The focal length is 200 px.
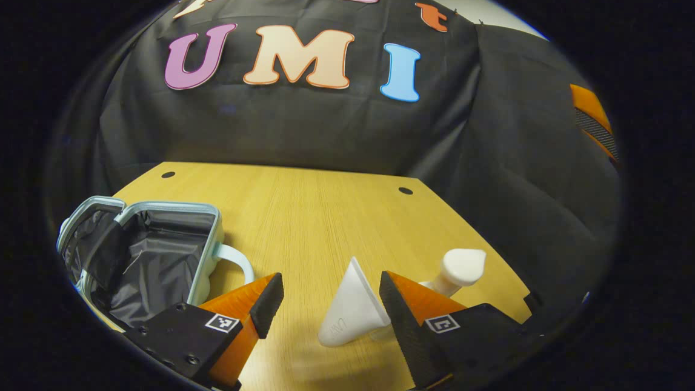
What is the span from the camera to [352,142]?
0.670 meters

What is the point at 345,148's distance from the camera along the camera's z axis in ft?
2.225

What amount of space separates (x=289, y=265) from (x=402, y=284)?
8.72 inches

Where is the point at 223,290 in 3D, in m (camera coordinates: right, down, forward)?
(-0.176, 0.158, 0.206)

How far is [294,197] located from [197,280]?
350 mm

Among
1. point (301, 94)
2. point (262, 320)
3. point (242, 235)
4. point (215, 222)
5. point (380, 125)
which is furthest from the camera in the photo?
point (380, 125)

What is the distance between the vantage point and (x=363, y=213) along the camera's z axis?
470 millimetres

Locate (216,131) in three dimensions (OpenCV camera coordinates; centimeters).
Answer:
(-45.2, -25.6, 53.1)

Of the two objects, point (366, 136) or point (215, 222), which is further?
point (366, 136)

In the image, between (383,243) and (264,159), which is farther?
(264,159)

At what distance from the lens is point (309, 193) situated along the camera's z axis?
20.53 inches

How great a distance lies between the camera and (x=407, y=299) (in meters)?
0.097

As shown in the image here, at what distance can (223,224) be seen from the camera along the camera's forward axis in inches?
13.33

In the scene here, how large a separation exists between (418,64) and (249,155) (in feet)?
2.468

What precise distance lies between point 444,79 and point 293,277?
0.908 meters

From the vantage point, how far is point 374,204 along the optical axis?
522 millimetres

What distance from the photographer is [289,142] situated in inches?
24.53

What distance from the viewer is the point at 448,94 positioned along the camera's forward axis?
2.064 feet

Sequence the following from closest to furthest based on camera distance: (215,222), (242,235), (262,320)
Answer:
1. (262,320)
2. (215,222)
3. (242,235)

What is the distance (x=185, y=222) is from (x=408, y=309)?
356 mm

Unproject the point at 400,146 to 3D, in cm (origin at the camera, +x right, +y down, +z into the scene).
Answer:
(20.8, -21.6, 71.6)

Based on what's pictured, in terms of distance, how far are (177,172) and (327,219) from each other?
0.577 meters
